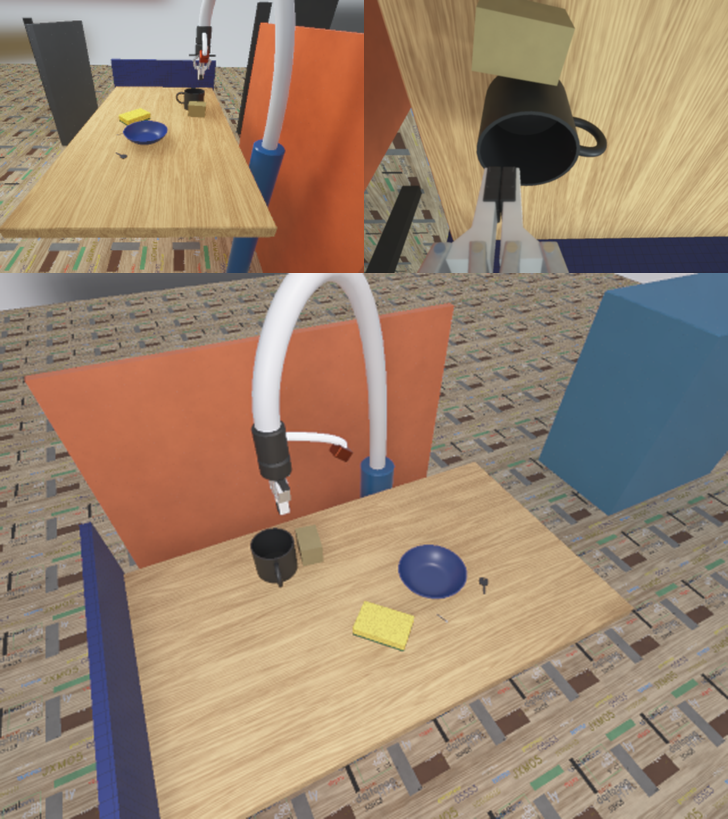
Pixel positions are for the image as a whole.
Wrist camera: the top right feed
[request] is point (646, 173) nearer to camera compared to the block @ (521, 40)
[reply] no
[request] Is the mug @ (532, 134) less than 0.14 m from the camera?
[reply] no
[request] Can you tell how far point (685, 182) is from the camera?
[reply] about 0.387 m
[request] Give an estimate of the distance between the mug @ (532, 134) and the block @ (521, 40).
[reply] about 0.134 m
